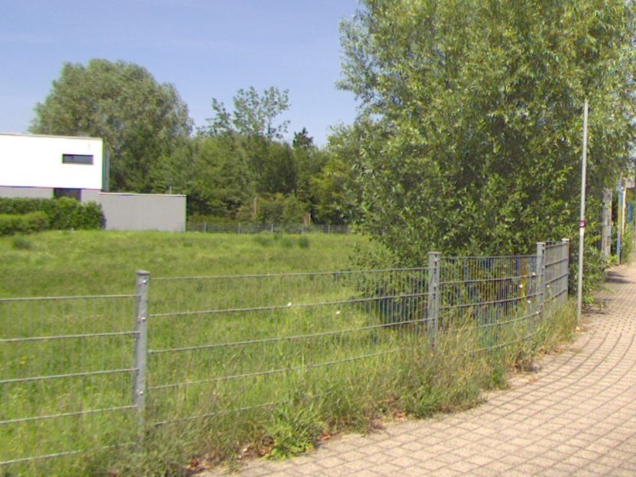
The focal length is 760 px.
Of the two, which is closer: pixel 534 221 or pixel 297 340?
pixel 534 221

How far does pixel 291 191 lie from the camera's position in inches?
2730

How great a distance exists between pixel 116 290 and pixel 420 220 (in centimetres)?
1272

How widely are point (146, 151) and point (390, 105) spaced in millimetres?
69275

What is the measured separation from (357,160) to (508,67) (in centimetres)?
448

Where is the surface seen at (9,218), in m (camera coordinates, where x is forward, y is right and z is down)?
(50.40, -18.19, -1.19)

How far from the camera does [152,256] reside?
35148 millimetres

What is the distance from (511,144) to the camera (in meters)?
12.2

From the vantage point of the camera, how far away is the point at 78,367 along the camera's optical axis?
11169mm

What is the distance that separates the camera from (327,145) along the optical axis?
15565mm

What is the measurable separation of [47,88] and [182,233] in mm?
33875

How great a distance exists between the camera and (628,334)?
8729 millimetres

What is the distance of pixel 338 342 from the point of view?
12.2 metres

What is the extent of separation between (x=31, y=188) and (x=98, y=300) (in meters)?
44.5

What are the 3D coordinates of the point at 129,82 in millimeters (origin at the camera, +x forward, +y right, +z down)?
(82460, -18724, -15376)

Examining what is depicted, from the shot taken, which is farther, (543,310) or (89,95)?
(89,95)

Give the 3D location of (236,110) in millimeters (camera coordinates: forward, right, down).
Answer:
(74335, -7362, -11708)

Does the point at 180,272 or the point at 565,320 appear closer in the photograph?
the point at 565,320

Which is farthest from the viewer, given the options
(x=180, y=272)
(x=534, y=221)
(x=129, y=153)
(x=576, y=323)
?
(x=129, y=153)

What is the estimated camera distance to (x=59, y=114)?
261ft

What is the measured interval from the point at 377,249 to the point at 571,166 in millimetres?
4079

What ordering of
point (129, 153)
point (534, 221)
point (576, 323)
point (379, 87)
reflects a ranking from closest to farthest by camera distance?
point (576, 323) < point (534, 221) < point (379, 87) < point (129, 153)

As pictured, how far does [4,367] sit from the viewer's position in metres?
10.9
